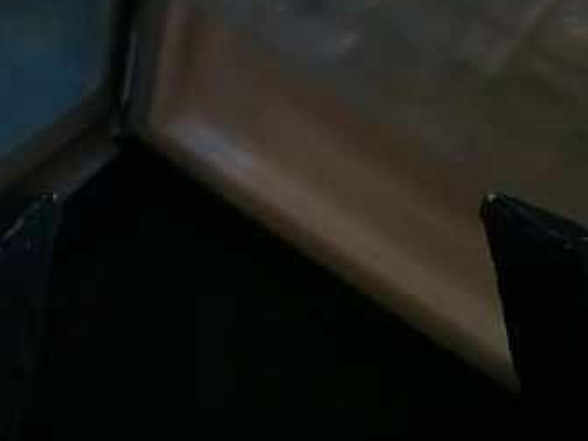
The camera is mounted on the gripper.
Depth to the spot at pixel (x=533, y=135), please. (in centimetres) about 39.8 cm
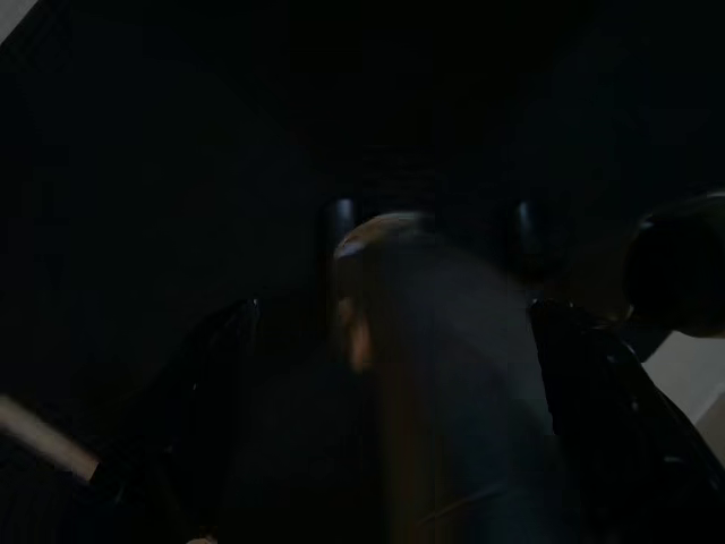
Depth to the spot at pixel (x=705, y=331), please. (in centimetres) about 29.1 cm
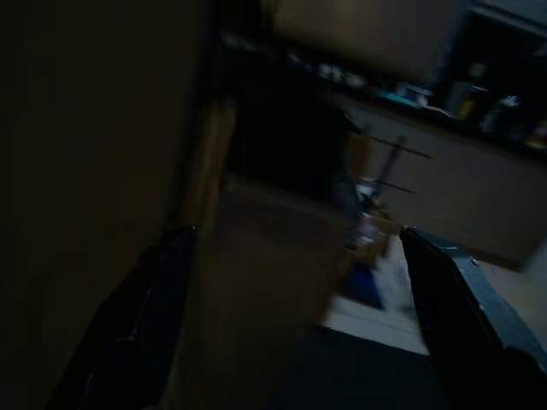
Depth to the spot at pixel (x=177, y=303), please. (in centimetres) about 8.8 cm
